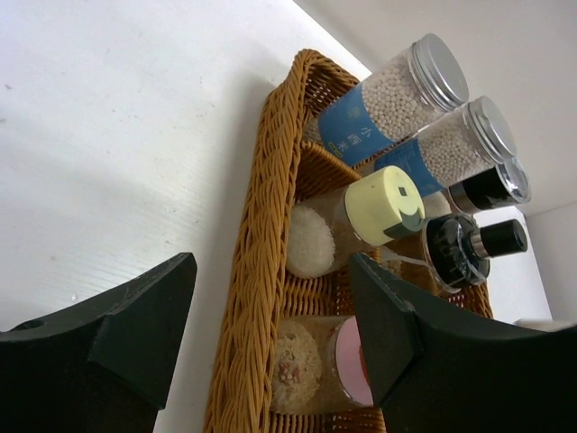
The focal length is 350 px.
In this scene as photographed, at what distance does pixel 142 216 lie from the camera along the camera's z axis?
0.238 metres

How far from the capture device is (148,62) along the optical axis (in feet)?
0.931

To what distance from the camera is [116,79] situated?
10.25 inches

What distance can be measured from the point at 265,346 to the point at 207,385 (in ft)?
0.216

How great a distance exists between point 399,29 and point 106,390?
581 millimetres

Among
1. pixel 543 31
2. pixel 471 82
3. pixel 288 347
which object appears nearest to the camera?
pixel 288 347

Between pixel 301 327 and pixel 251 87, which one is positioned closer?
pixel 301 327

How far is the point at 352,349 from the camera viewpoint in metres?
0.180

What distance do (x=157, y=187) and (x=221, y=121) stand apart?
96mm

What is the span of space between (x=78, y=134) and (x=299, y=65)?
18.7 centimetres

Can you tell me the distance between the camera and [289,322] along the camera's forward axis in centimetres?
23.2

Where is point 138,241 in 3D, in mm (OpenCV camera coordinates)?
(-94, 13, 229)

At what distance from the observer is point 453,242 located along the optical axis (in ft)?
0.858

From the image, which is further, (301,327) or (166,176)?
(166,176)

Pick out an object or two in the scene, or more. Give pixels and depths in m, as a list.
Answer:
- pink-capped bottle (315,365): 0.195 m

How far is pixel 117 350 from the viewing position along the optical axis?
0.270 ft

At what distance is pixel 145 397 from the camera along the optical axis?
0.098 m

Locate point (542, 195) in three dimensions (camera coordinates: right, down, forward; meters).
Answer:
(0.585, -0.059, 0.781)
